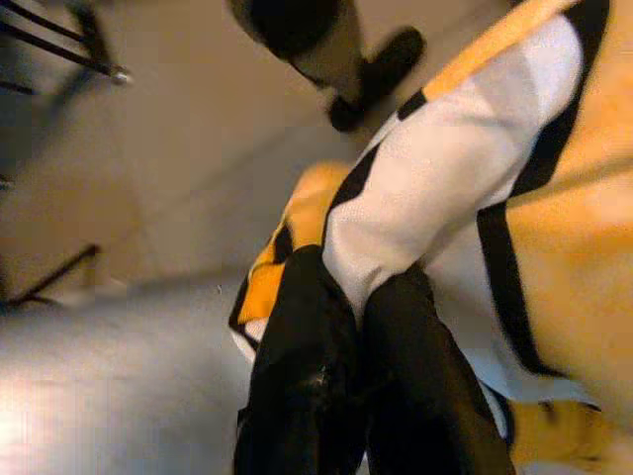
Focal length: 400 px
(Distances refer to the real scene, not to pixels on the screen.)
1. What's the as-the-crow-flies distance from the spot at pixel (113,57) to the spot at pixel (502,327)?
It's about 40.5 in.
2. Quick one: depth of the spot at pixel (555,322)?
Looks like 3.0 in.
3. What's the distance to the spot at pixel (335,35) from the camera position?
13.8 in or so.
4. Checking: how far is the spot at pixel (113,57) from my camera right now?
35.0 in from the camera.
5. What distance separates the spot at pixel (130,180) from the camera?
About 34.8 in.
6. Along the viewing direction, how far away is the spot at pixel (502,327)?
3.4 in from the camera.
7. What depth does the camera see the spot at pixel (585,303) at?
2.8 in.
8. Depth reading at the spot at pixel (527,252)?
Looks like 3.1 in.
